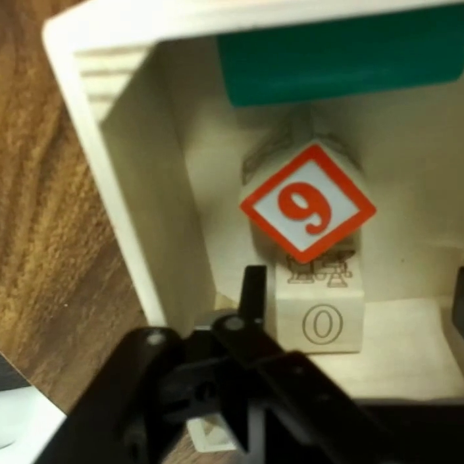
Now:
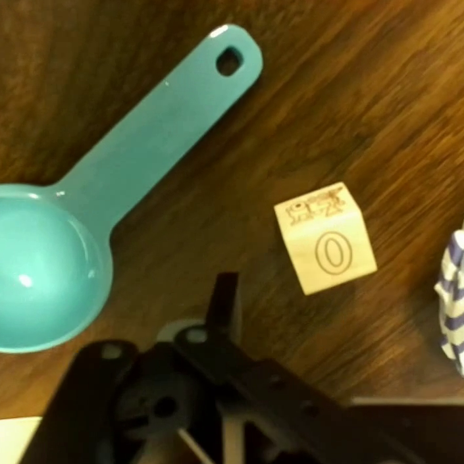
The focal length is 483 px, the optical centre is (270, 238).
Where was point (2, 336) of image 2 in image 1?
out of view
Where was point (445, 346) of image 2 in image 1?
out of view
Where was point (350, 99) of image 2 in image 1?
out of view
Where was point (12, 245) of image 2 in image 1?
out of view
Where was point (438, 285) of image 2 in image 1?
out of view
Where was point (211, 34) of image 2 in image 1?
out of view
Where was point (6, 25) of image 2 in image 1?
out of view
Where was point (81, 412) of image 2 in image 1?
on the gripper
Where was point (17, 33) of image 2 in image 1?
out of view
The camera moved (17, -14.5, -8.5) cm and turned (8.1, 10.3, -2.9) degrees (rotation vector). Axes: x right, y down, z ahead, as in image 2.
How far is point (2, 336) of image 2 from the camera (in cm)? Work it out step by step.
Same point in image 1: out of view, so can't triangulate
Depth ≈ 17.4 cm
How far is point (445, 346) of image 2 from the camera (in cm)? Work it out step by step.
Same point in image 1: out of view, so can't triangulate
Depth ≈ 20.6 cm
